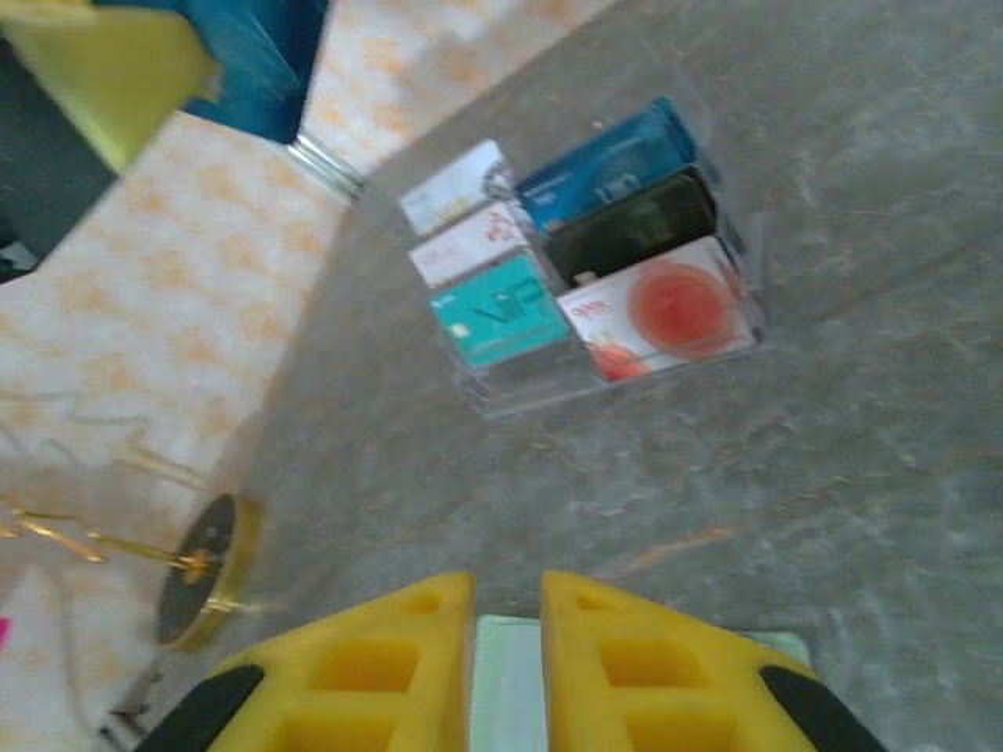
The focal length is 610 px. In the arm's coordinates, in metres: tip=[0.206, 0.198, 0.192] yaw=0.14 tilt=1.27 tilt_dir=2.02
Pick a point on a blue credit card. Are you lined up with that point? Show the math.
Blue credit card: pixel (649, 144)
Where the gripper would land if lowered straight down: (901, 739)
Gap right in the image ≈ 0.007 m, ignoring height (the point only appears left of the landing spot because of the viewpoint)
Gap up in the image ≈ 0.229 m
Image right, in the arm's axes = (cos(yaw), sin(yaw)) = (cos(0.14), sin(0.14)) = (0.990, 0.140)
Image up, in the arm's axes = (-sin(yaw), cos(yaw)) = (-0.140, 0.990)
Move = gap right × image right + gap up × image up = 0.007 × (0.990, 0.140) + 0.229 × (-0.140, 0.990) = (-0.025, 0.228) m
Target = tip + move = (0.206, 0.198) + (-0.025, 0.228) = (0.181, 0.426) m
Distance to move = √((-0.025)² + 0.228²) = 0.229 m
Lined up (within 0.02 m)? 0.229 ≥ 0.02, so no
